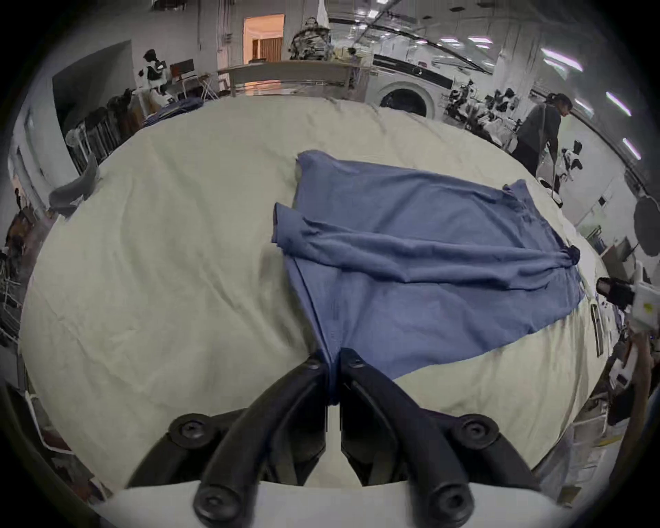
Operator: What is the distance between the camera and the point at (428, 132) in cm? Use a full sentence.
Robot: The distance from the camera to the point at (428, 132) is 47 centimetres.
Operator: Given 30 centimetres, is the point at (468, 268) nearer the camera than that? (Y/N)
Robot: Y.
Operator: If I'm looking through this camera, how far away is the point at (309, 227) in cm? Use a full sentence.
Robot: The distance between the lens and the point at (309, 227) is 18 centimetres.
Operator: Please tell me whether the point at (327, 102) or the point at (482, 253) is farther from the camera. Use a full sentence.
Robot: Given the point at (327, 102) and the point at (482, 253), the farther one from the lens is the point at (327, 102).
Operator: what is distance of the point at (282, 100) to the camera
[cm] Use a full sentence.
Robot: The picture puts the point at (282, 100) at a depth of 52 centimetres.
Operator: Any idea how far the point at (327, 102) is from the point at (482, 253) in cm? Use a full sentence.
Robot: Measured point to point, the point at (327, 102) and the point at (482, 253) are 69 centimetres apart.
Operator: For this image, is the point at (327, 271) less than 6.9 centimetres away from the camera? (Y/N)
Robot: N.
